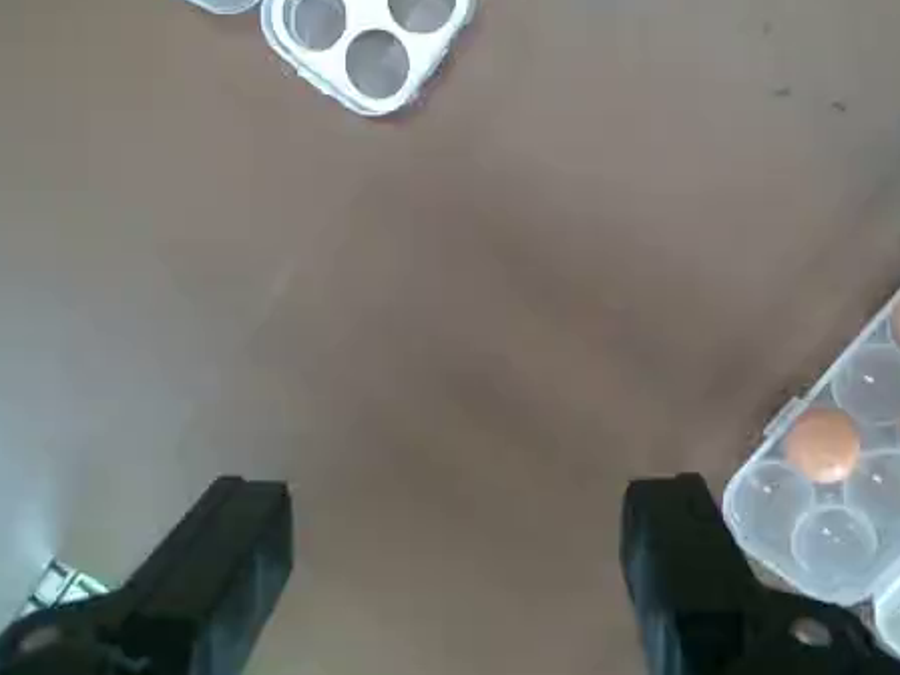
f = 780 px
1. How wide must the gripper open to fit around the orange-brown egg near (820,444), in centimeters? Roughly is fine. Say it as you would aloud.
four centimetres
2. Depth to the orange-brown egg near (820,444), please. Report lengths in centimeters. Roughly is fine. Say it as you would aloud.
forty-four centimetres
